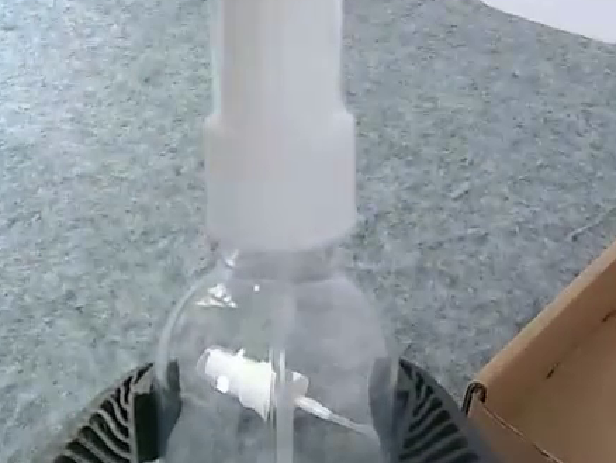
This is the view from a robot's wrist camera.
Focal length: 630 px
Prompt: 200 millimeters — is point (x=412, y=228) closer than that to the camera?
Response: No.

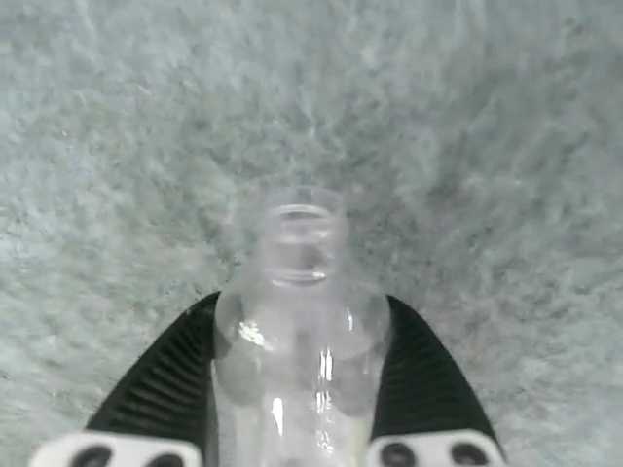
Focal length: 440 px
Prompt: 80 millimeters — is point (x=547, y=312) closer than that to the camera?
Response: No.

